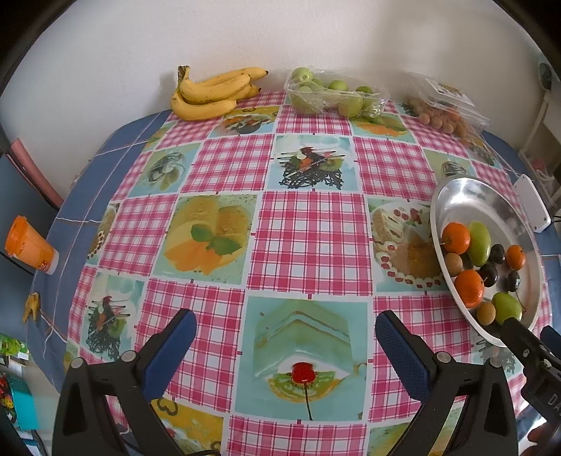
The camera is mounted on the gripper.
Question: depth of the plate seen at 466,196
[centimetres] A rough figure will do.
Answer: 22 centimetres

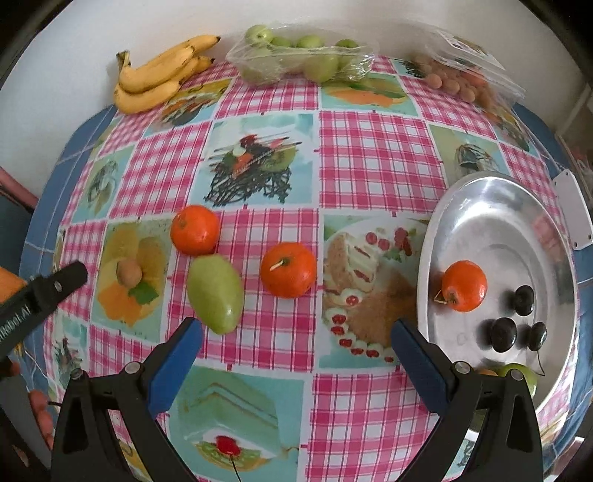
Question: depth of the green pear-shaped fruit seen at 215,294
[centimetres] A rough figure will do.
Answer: 13 centimetres

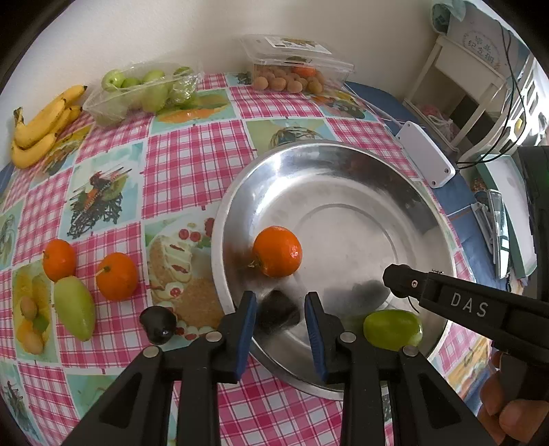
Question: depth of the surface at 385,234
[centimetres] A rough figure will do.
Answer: 20 centimetres

